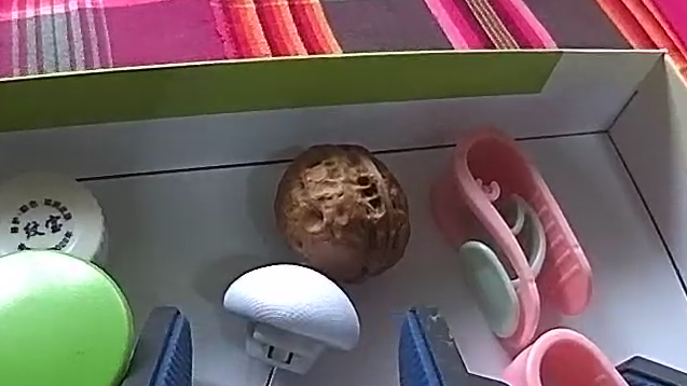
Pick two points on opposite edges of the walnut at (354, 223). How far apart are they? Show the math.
Real span ≈ 3.0 cm
Endpoints: (292, 161), (394, 263)
Span in the image = sqrt((394 - 292)^2 + (263 - 161)^2) = 144 px
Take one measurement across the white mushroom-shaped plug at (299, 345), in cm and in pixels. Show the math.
Real span ≈ 2.0 cm
Endpoints: (246, 347), (356, 344)
Span in the image = sqrt((356 - 246)^2 + (347 - 344)^2) = 110 px
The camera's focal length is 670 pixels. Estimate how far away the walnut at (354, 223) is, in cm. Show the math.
Depth = focal length * real span / span in the image = 670 * 3.0 / 144 = 14.0 cm
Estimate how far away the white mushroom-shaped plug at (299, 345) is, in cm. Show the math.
Depth = focal length * real span / span in the image = 670 * 2.0 / 110 = 12.2 cm
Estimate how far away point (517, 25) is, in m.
0.212
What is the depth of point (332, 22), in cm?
19.8
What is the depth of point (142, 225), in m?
0.145
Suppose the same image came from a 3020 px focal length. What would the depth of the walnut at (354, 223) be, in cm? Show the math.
Depth = focal length * real span / span in the image = 3020 * 3.0 / 144 = 62.9 cm
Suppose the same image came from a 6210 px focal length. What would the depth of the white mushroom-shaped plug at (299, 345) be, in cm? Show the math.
Depth = focal length * real span / span in the image = 6210 * 2.0 / 110 = 112.9 cm
